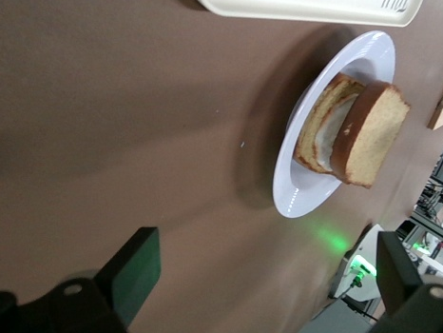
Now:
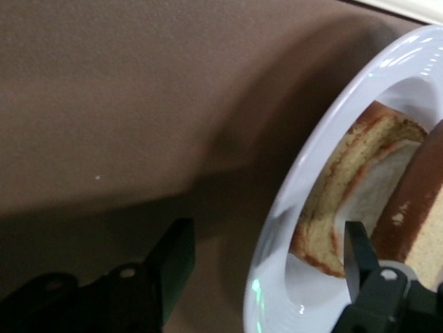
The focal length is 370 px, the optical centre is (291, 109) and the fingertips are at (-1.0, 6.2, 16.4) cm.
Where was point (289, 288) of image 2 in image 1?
[292, 177]
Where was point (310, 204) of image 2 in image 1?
[303, 128]
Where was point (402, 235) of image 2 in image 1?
[349, 139]
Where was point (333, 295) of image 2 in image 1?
[315, 183]
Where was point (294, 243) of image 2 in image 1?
[294, 149]
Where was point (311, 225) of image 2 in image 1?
[303, 139]
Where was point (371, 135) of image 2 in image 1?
[335, 91]
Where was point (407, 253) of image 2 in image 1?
[351, 149]
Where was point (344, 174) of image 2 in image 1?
[321, 112]
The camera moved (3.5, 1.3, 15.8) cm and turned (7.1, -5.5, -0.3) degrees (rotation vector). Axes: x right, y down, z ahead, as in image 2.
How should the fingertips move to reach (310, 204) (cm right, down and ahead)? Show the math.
Same point in image 1: (303, 128)
Lens distortion: small
Without the rotation = (303, 128) rotated by (-7.1, 5.5, 0.3) degrees = (339, 175)
Disparity in x = 339 - 310 = 29 px
Pixels from centre = 339 - 291 = 48 px
Depth = (focal length * move right - pixels from centre * move ahead) / disparity = (370 * 3.5 - 48 * 15.8) / 29 = (1295 - 758.4) / 29 = 536.6 / 29 = 18.5 cm
Right of the camera = (x - centre x) * depth / focal length = (310 - 291) * 18.5 / 370 = 0.9 cm
Down from the camera = (y - centre y) * depth / focal length = (204 - 109) * 18.5 / 370 = 4.8 cm
Offset = (right, down, depth) - fingertips = (0.9, 4.8, 18.5) - (-1.0, 6.2, 16.4) = (1.9, -1.4, 2.1) cm
Between the fingers? no
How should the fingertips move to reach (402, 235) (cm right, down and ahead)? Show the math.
Same point in image 1: (349, 139)
Lens distortion: small
Without the rotation = (349, 139) rotated by (-7.1, 5.5, 0.3) degrees = (387, 187)
Disparity in y = 187 - 235 = -48 px
Pixels from centre = 187 - 109 = 78 px
Depth = (focal length * move down - pixels from centre * move ahead) / disparity = (370 * 1.3 - 78 * 15.8) / (-48) = (481 - 1232.4) / (-48) = -751.4 / (-48) = 15.7 cm
Right of the camera = (x - centre x) * depth / focal length = (402 - 291) * 15.7 / 370 = 4.7 cm
Down from the camera = (y - centre y) * depth / focal length = (235 - 109) * 15.7 / 370 = 5.3 cm
Offset = (right, down, depth) - fingertips = (4.7, 5.3, 15.7) - (-1.0, 6.2, 16.4) = (5.7, -0.9, -0.7) cm
Between the fingers? no
